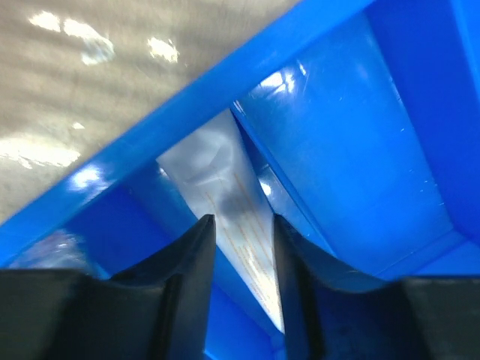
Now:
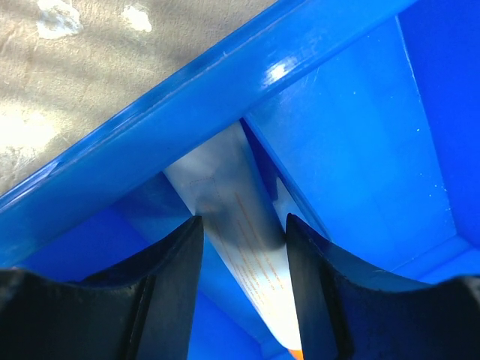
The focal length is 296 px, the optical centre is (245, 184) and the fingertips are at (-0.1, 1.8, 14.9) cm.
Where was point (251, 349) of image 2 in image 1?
[262, 342]
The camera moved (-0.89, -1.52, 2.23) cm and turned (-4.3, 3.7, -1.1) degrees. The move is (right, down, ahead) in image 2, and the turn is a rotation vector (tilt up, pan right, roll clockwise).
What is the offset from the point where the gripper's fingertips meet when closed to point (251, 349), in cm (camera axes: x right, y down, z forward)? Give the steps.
Same point in image 1: (262, 342)
Lens distortion: small
With the camera's turn undone = (262, 342) rotated by (4.3, -3.7, 1.1) degrees = (240, 314)
Shift in y = 314 − 349 = -35 px
Pixels from centre = 314 − 184 = 130 px
Depth = (focal length × move down − pixels from centre × move ahead) / shift = (296 × (-1.52) − 130 × 2.23) / (-35) = (-449.92 − 289.9) / (-35) = -739.82 / (-35) = 21.1 cm
Right of the camera = (x − centre x) × depth / focal length = (251 − 245) × 21.1 / 296 = 0.4 cm
Down from the camera = (y − centre y) × depth / focal length = (349 − 184) × 21.1 / 296 = 11.8 cm
Offset = (right, down, depth) − fingertips = (0.4, 11.8, 21.1) − (-0.1, 1.8, 14.9) = (0.5, 10.0, 6.2) cm
Between the fingers? no
